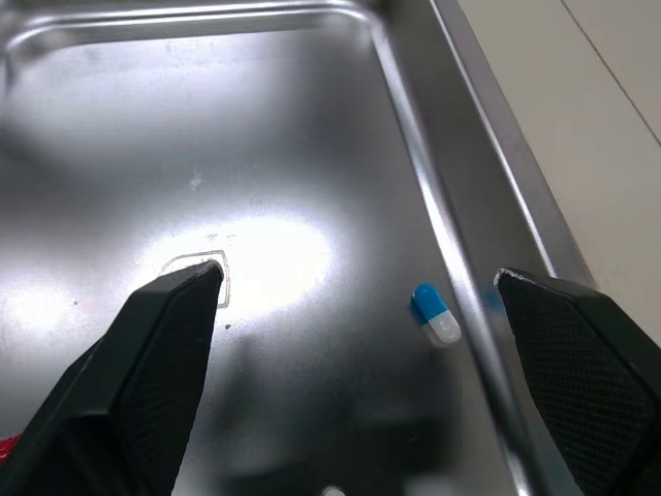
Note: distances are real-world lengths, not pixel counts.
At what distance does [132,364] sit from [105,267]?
0.257 ft

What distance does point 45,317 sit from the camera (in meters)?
0.116

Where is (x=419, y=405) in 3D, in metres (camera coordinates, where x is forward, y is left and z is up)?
(0.115, -0.026, -0.044)

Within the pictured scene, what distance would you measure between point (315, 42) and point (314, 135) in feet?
0.176

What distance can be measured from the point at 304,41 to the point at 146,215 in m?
0.104

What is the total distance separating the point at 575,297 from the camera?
7.4 centimetres

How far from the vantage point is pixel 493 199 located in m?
0.123

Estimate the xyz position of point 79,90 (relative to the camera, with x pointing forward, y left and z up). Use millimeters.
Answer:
(155, 98, 63)

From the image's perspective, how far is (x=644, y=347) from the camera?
63 mm

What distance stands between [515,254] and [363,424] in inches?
2.55

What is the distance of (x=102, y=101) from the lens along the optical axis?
153 millimetres

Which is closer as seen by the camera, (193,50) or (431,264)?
(431,264)

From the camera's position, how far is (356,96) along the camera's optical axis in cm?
16.4

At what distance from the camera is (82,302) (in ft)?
0.391

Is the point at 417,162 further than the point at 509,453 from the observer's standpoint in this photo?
Yes

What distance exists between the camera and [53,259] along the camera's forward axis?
0.124 m

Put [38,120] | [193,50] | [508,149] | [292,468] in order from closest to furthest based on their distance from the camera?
[292,468]
[508,149]
[38,120]
[193,50]

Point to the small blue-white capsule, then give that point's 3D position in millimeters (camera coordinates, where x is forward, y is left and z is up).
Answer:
[434,313], at (124, -32, -19)
